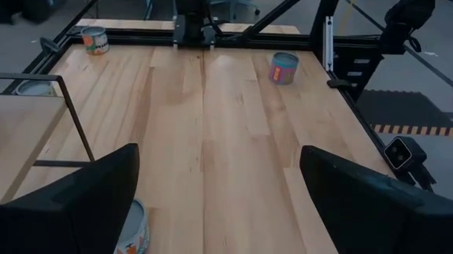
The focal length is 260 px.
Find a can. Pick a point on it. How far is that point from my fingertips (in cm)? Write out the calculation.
Where the fingertips would meet: at (226, 159), depth ≈ 11.0 cm
Can: at (93, 33), depth ≈ 68.9 cm
Ahead = object depth − fingertip depth = 68.9 − 11.0 = 57.9 cm
Right of the fingertips ≈ -30.6 cm
Down from the fingertips ≈ -24.1 cm
Distance = √(ahead² + right² + down²) = √(57.9² + (-30.6)² + (-24.1)²) = 69.8 cm
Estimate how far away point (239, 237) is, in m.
0.35
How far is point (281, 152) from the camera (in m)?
0.47
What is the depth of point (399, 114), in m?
2.07
